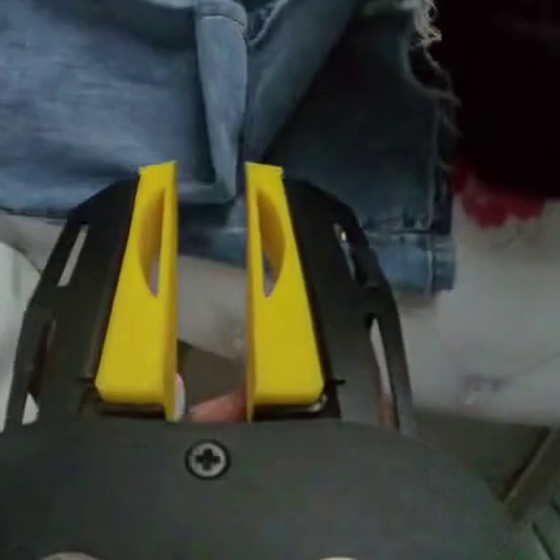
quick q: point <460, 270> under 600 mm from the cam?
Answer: Yes
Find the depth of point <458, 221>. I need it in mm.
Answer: That's 269 mm.
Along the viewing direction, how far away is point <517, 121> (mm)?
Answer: Maybe 206 mm.
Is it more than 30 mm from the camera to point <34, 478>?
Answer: Yes
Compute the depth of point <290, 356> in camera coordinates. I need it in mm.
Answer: Estimated at 74 mm.
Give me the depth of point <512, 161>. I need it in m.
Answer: It's roughly 0.24 m from the lens.
